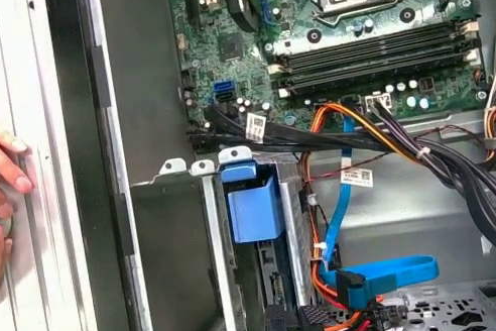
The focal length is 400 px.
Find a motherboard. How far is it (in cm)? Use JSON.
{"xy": [300, 15], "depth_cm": 33.5}
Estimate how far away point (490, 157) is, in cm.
27.9
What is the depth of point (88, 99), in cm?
19.9
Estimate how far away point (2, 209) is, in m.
0.399
